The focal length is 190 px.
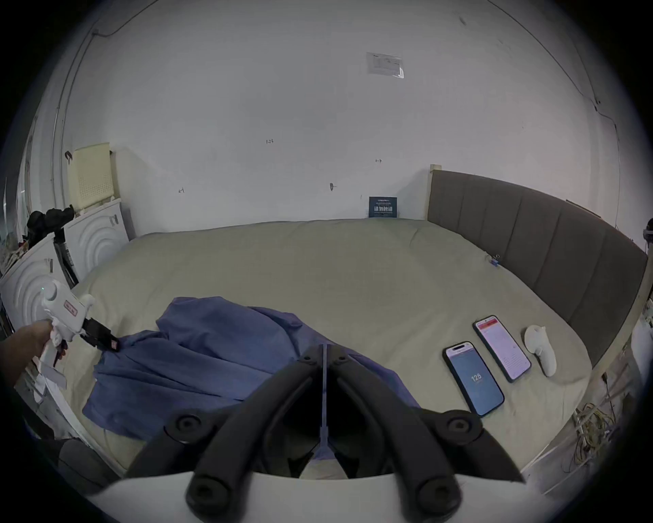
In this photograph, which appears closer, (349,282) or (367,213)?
(349,282)

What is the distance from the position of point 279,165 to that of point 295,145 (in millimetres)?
142

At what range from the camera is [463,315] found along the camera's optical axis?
1.171ft

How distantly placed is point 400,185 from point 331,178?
0.419 metres

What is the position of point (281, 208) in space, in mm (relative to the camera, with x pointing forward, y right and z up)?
(1085, -266, 309)

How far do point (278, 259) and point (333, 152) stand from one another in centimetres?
70.8

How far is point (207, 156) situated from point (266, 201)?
476 mm

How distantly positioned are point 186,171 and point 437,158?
1.581m

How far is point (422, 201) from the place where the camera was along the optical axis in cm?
110.0

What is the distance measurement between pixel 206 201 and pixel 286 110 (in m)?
0.723

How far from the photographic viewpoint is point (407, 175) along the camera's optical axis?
102.9 cm

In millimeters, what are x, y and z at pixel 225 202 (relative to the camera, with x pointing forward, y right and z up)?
(1040, -611, 359)

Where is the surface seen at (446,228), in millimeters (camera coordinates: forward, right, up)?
(830, 594, 166)

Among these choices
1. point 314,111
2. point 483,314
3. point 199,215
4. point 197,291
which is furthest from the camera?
point 199,215

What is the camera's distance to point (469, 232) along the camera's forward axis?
0.663 m

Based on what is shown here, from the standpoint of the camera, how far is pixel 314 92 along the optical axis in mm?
789

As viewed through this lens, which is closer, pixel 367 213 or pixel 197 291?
pixel 197 291

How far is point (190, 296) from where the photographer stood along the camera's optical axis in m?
0.439

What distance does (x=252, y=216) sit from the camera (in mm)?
1090

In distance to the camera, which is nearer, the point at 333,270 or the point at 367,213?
the point at 333,270

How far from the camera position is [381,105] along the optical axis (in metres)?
0.835

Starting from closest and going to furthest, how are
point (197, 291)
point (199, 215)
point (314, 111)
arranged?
point (197, 291)
point (314, 111)
point (199, 215)

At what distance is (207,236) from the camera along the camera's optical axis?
2.977 ft
